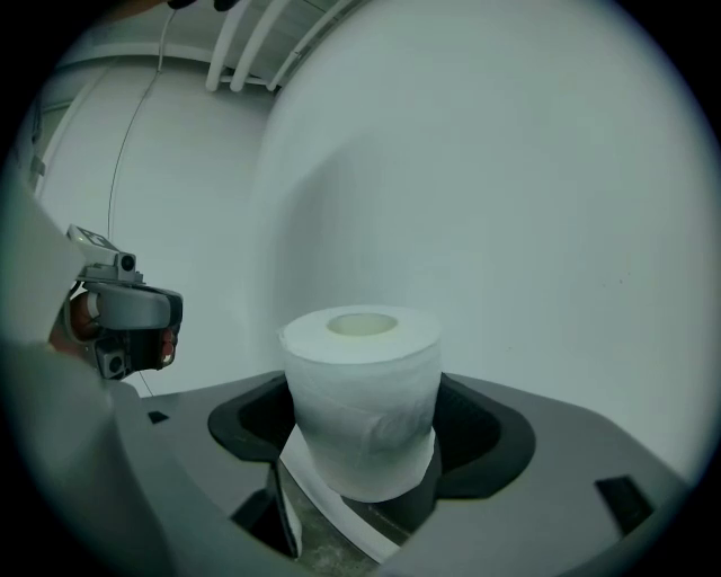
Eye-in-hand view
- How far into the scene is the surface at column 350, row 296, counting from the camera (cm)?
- roughly 22.8 cm
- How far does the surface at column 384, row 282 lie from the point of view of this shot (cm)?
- roughly 19.0 cm
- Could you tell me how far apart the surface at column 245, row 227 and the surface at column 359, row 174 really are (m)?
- roughly 0.900 m
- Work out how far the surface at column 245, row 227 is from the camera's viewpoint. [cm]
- roughly 80.5 cm
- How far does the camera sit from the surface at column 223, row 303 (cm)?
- roughly 73.7 cm
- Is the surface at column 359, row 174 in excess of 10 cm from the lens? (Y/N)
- Y
